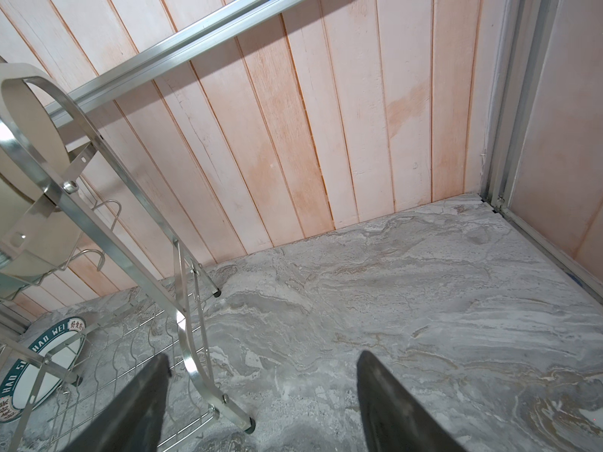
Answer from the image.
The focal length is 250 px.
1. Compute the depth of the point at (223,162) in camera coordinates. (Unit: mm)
about 444 millimeters
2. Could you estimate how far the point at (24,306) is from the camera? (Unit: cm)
about 61.4 centimeters
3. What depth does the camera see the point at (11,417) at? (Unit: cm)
about 41.0 centimeters
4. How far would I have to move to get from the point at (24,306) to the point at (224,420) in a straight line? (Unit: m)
about 0.738 meters
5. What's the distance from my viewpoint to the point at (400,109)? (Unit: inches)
about 16.5 inches
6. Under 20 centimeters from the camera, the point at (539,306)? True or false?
false
